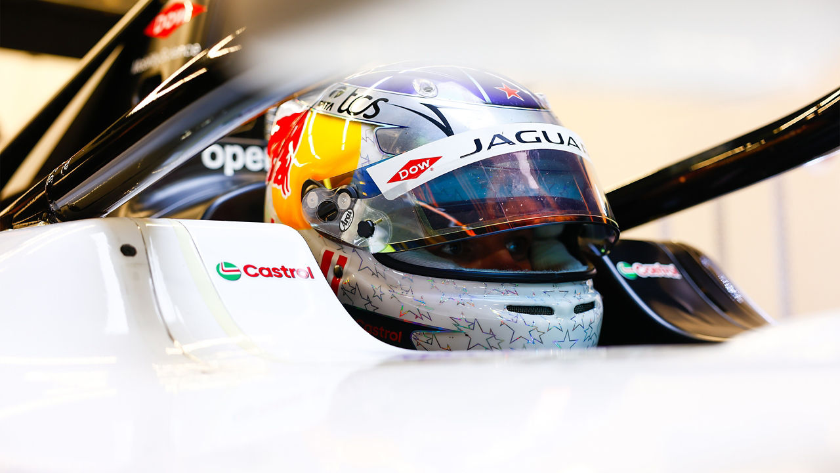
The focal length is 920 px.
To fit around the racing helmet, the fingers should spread 276 mm.
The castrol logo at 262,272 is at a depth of 743 mm.
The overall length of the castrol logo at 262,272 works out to 78 mm.
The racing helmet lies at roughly 840 mm from the camera.
